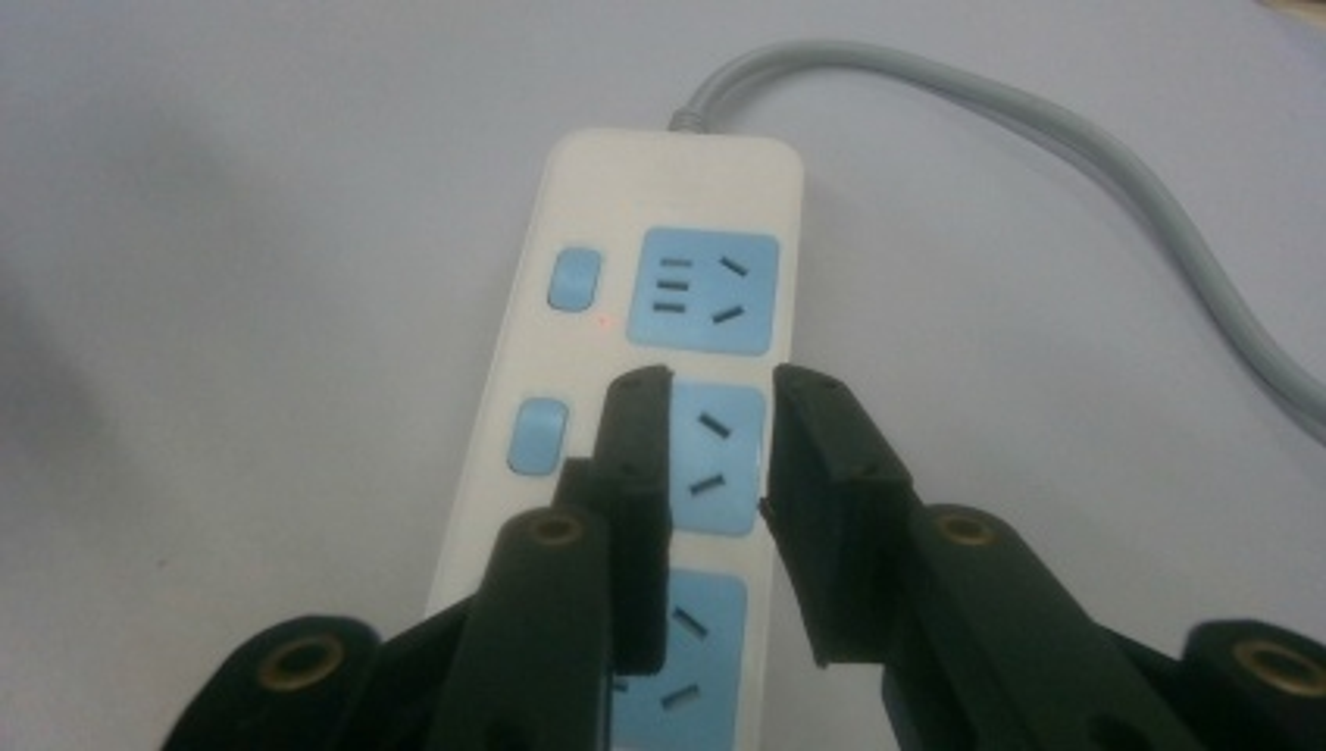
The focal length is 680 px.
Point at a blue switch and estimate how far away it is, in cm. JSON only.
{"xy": [539, 417], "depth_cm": 15.6}
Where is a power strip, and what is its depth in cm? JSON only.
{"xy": [655, 273], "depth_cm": 16.8}
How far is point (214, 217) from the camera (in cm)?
22.4
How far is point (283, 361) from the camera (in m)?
0.200
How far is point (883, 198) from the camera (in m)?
0.208
